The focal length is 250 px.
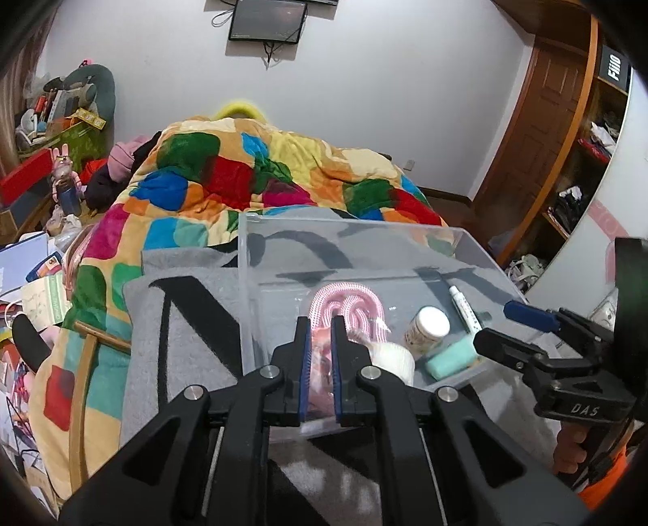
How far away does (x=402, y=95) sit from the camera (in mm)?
1404

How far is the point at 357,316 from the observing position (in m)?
0.210

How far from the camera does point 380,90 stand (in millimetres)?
1358

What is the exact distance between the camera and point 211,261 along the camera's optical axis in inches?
15.33

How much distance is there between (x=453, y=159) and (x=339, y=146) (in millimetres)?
1093

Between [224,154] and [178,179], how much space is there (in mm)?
132

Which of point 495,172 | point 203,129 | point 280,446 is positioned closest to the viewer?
point 280,446

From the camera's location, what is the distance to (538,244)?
1.203 m

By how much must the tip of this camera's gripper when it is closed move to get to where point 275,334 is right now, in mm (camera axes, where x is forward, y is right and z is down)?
(68, -41, 25)

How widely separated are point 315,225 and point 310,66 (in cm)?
150.1

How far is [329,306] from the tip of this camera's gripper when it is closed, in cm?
7.5

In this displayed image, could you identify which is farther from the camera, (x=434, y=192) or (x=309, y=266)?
(x=434, y=192)

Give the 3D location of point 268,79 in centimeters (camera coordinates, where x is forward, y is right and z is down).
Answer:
(117.2, -33.7, -109.7)

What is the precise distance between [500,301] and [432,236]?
108 mm

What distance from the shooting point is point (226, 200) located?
1.839 feet

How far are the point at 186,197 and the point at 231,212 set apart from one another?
0.111 m

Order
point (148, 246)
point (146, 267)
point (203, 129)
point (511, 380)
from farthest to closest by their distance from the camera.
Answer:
point (203, 129), point (148, 246), point (146, 267), point (511, 380)

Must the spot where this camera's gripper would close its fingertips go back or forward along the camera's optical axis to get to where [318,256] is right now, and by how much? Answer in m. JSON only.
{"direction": "forward", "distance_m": 0.101}

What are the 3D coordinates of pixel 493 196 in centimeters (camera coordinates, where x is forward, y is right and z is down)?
(188.4, 157.8, -60.8)

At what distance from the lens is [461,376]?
11.7 cm

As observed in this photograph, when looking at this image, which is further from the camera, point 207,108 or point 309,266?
point 207,108

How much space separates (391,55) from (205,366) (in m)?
1.827

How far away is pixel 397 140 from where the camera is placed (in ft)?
5.500

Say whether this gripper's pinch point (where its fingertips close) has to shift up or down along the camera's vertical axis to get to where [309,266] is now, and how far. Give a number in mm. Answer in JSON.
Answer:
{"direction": "up", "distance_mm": 31}

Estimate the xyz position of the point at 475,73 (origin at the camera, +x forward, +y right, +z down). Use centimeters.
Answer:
(126.4, 119.9, -150.2)

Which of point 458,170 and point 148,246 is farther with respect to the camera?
point 458,170

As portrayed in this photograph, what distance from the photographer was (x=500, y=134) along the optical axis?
1.667 metres
